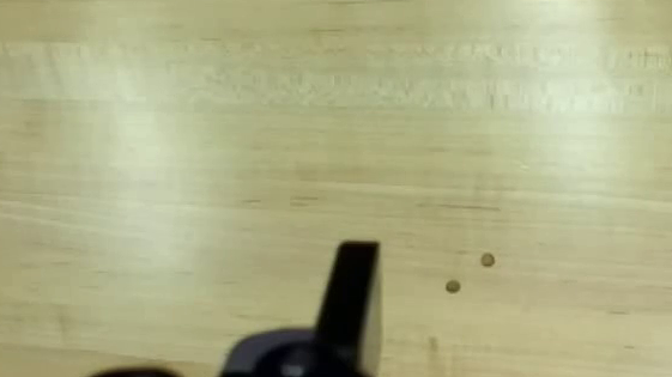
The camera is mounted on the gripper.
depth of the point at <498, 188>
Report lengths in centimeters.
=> The depth is 36.1 cm.
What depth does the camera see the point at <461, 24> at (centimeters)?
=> Close to 34.6 cm.
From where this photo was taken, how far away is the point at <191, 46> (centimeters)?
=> Maybe 39.6 cm.
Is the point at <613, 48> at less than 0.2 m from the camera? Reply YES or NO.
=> NO
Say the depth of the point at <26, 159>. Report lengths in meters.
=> Approximately 0.449 m.
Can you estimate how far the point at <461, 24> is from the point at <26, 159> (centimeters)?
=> Straight line: 22.8 cm.
